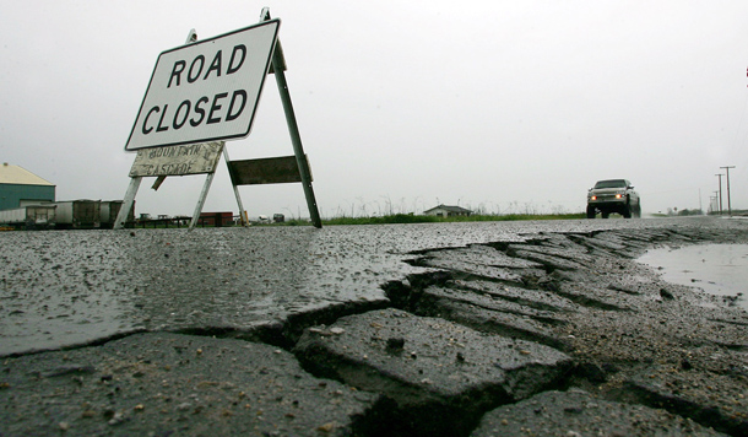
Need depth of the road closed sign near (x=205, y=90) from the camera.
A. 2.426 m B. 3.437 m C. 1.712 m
B
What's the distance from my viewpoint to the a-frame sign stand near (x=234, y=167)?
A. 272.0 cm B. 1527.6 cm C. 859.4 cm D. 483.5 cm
D
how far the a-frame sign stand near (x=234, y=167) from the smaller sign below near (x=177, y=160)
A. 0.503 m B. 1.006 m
A
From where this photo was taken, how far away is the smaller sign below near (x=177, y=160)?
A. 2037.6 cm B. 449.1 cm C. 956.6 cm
B
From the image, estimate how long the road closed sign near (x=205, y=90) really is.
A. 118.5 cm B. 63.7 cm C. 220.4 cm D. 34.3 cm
A
